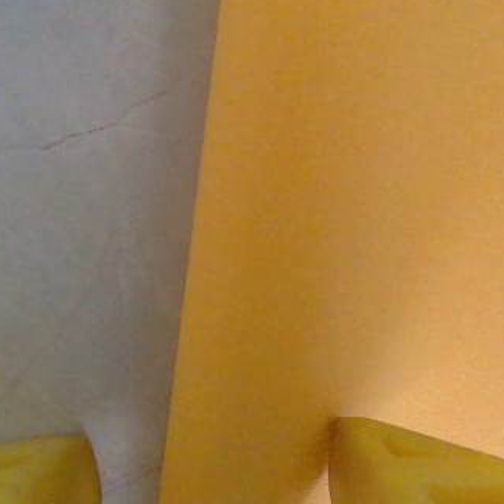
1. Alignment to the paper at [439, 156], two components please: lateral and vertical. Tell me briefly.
You'd go 34mm right and 43mm up.
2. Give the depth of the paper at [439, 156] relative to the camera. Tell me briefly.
The paper at [439, 156] sits about 85mm away.
